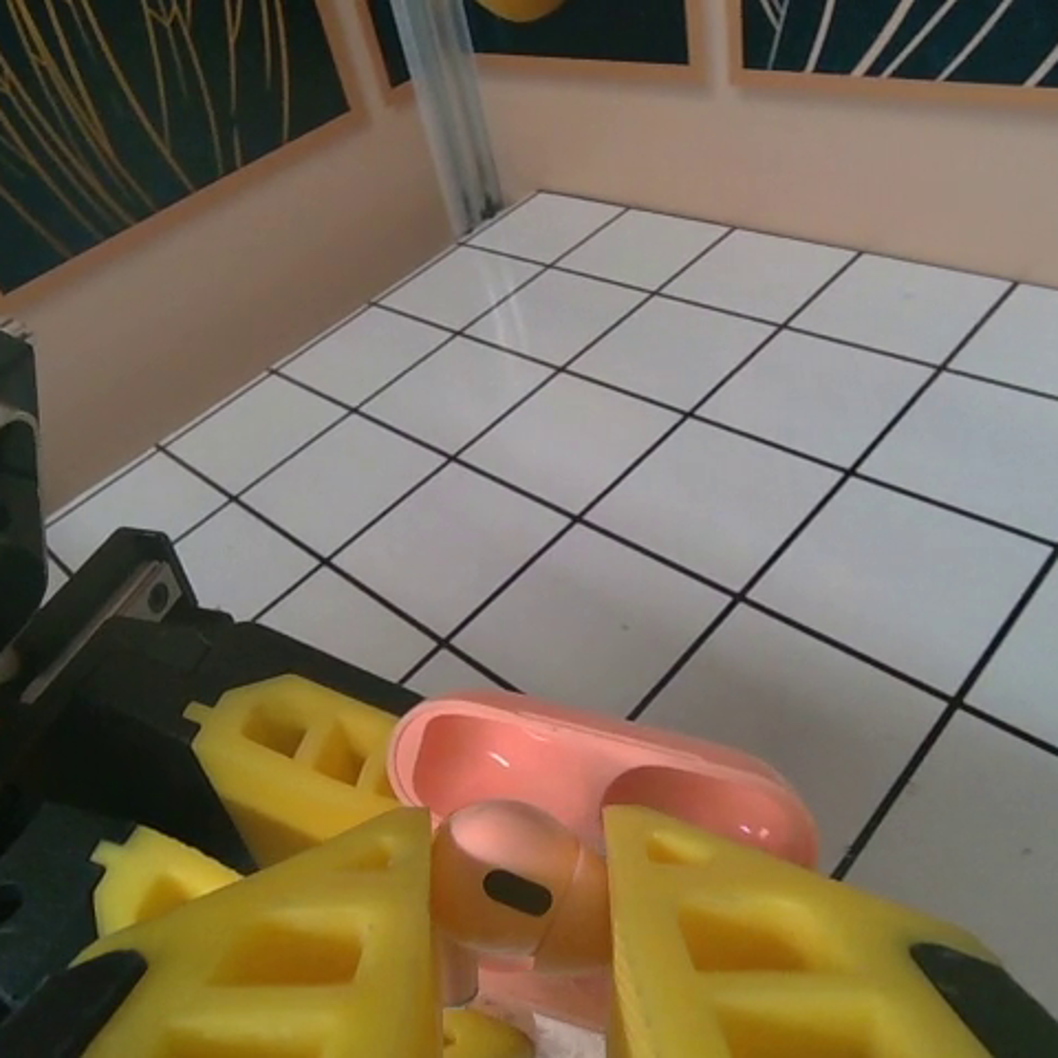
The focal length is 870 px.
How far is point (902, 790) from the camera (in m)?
0.323
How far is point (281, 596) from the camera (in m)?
0.473
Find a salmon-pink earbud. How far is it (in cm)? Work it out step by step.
Pixel: (516, 882)
Opposite edges: (521, 803), (521, 957)
Apparent size = 957 - 803 = 154 px
Physical size: about 1.4 cm
Distance = focal length * physical size / apparent size = 870 * 1.4 / 154 = 7.9 cm
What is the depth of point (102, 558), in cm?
16.3
